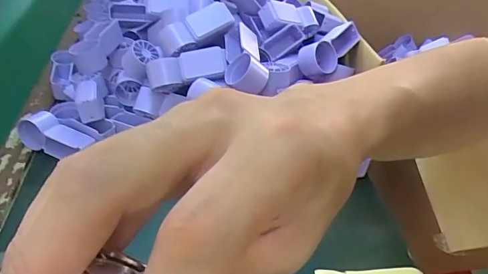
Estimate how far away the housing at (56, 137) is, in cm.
50.6
